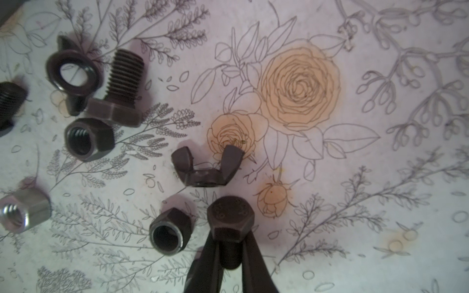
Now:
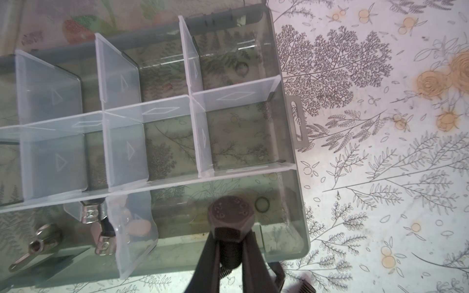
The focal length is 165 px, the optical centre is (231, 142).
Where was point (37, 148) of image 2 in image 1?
out of view
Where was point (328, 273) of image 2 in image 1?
[167, 25]
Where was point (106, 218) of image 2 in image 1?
out of view
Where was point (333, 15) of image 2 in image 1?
out of view
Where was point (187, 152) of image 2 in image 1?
out of view
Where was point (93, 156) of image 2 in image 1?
out of view
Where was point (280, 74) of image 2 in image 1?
out of view
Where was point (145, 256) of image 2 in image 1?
out of view
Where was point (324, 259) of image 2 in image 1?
[151, 3]
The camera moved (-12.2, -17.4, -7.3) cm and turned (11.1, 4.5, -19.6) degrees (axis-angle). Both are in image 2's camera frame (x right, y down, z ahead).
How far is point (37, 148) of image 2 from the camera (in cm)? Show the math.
In image 1: out of view, so can't triangulate
Depth by eye ≈ 14.6 cm
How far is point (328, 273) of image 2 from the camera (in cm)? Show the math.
In image 1: (167, 25)
Lens distortion: small, but non-square pixels can throw off triangulation
Depth by eye ≈ 16.8 cm
